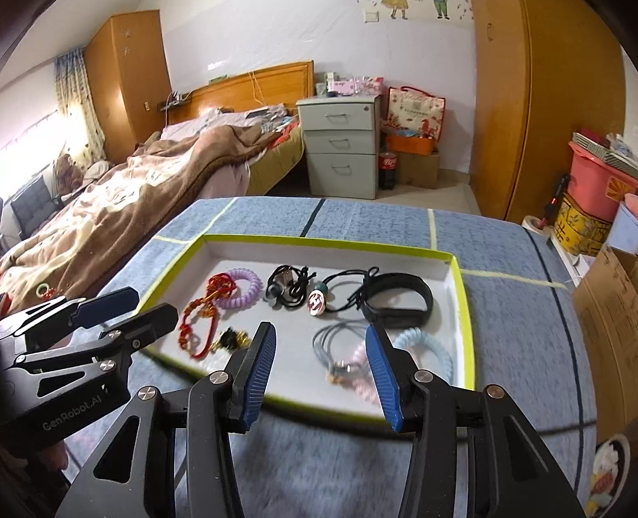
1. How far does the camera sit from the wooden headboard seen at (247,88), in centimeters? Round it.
approx. 144 cm
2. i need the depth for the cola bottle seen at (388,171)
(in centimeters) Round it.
approx. 136 cm
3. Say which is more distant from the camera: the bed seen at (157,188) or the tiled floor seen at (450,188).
the tiled floor
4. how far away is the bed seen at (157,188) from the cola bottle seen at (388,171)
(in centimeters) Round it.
approx. 119 cm
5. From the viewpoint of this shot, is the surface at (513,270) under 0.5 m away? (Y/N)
Y
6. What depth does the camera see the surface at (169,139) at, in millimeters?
approx. 1498 mm
